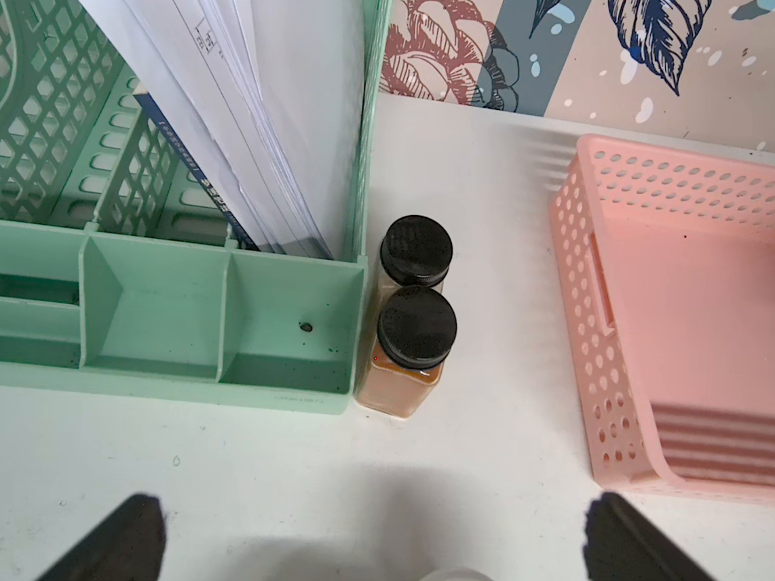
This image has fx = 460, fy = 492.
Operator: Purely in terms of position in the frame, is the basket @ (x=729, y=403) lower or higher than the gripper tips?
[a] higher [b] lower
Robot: a
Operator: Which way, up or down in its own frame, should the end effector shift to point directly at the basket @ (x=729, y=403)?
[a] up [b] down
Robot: b
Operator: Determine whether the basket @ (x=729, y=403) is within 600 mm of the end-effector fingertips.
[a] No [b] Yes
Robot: b
